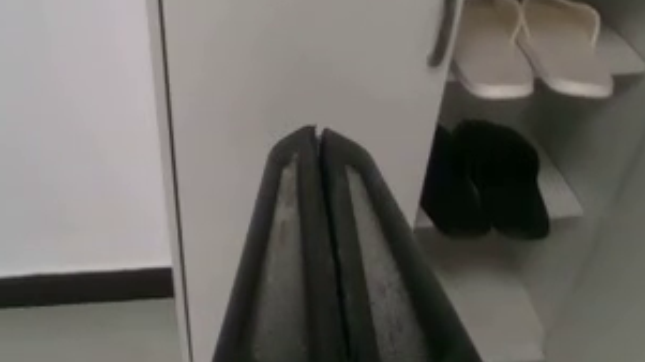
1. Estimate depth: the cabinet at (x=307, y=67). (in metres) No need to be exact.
I'd say 0.63 metres.
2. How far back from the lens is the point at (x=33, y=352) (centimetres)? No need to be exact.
That's 113 centimetres.
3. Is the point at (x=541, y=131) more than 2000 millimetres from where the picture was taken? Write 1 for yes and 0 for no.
0
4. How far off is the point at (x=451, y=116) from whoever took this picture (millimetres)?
Close to 1053 millimetres.
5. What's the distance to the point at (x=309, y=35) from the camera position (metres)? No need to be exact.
It's 0.61 metres away.
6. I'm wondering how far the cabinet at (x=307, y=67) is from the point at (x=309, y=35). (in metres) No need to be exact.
Somewhere around 0.03 metres.
